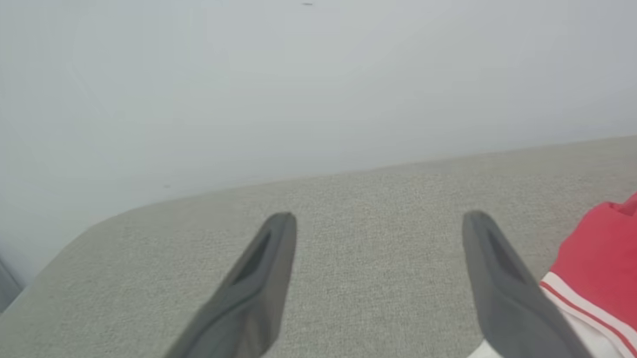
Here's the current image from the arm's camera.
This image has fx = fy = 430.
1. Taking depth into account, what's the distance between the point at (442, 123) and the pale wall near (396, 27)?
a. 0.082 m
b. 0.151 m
b
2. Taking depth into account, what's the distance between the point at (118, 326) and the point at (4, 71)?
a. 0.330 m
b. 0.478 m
b
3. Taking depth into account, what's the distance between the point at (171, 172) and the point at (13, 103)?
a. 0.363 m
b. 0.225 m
b
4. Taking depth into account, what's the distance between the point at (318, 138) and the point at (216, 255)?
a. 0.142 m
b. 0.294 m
b
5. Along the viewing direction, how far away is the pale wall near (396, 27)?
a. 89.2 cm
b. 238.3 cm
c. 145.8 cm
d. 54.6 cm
d
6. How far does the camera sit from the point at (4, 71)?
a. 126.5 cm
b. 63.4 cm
b
